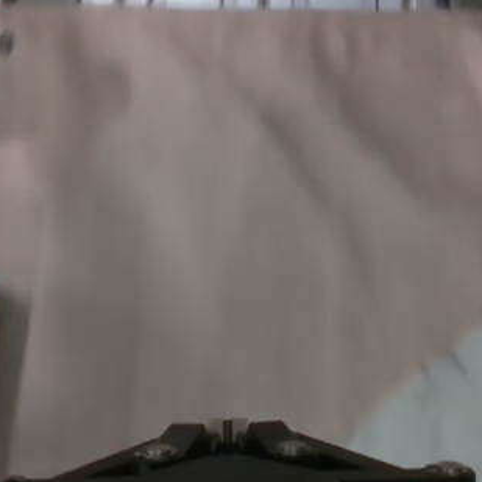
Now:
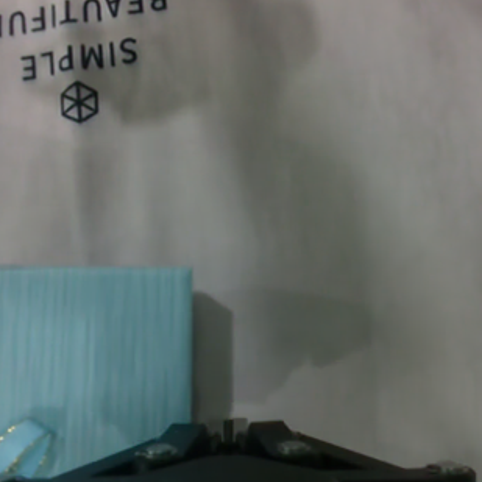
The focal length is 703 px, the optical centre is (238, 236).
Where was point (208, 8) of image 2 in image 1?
[45, 60]
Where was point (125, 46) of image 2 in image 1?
out of view
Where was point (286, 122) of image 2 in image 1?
[96, 161]
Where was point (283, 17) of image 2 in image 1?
[104, 78]
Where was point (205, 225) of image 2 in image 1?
[20, 233]
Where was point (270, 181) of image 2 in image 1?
[77, 206]
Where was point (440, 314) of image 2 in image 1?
[192, 323]
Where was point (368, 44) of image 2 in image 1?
[167, 111]
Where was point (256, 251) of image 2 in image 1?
[59, 259]
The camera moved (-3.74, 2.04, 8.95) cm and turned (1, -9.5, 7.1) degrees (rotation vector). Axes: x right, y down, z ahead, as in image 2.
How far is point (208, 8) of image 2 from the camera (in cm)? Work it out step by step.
In image 1: (45, 60)
Lens distortion: small
Without the rotation = (45, 60) rotated by (-1, 9.5, -7.1) degrees = (148, 96)
Shift in y = 96 - 8 = 88 px
Pixels from centre = 96 - 236 = -140 px
Depth = (focal length * move down - pixels from centre * move ahead) / shift = (703 * 2.04 - (-140) * 8.95) / 88 = (1434.12 - (-1253)) / 88 = 2687.12 / 88 = 30.5 cm
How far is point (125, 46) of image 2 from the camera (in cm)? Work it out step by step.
In image 1: out of view, so can't triangulate
Estimated depth: about 31.1 cm
